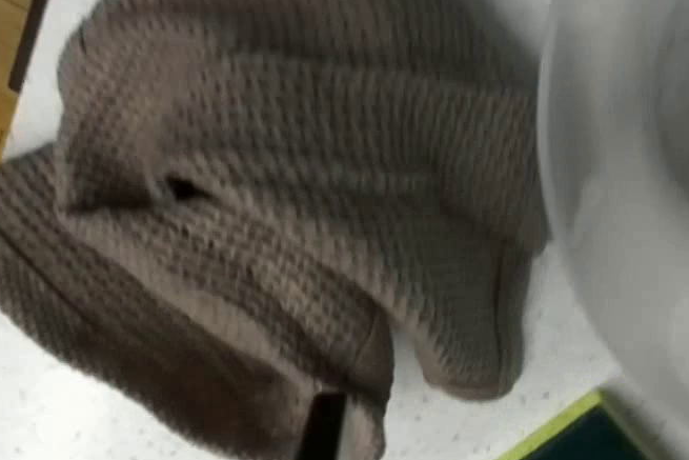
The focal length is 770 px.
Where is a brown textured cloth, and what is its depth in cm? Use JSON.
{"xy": [272, 202], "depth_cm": 19.4}
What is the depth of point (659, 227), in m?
0.259
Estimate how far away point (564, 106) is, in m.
0.187
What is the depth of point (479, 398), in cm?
25.2
